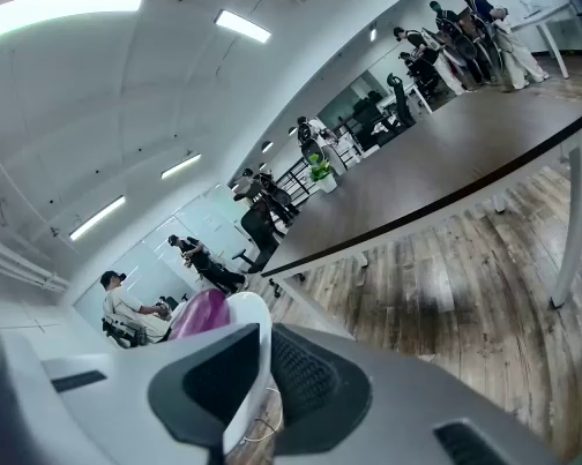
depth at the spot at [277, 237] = 7 ft
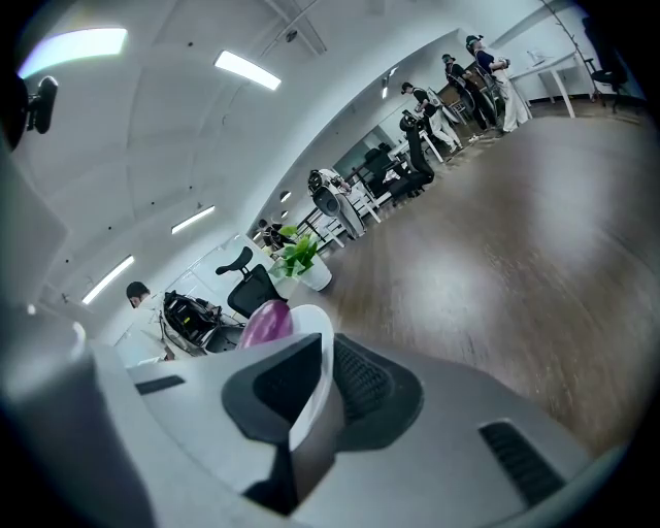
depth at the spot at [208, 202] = 13 ft
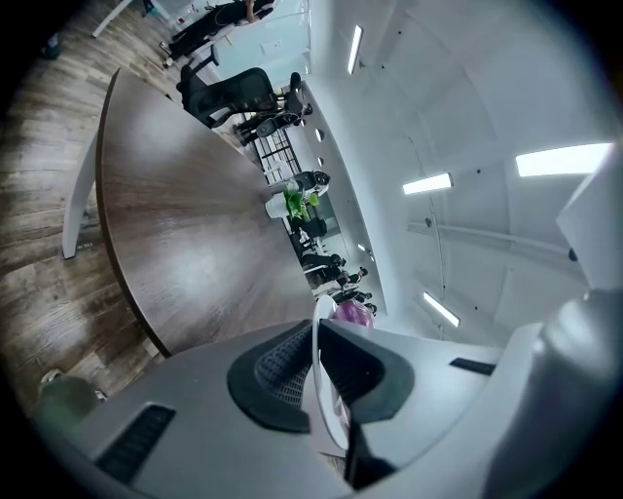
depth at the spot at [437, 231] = 8 ft
